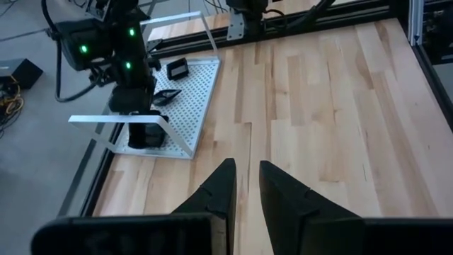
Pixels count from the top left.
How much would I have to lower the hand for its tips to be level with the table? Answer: The fingertips are 13.2 inches off the table.
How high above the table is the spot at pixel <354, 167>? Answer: The spot at pixel <354, 167> is 0.0 inches above the table.
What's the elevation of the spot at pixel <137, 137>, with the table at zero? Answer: Measured up from the table, the spot at pixel <137, 137> is at 1.9 inches.
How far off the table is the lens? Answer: The lens's height over the table is 17.2 inches.
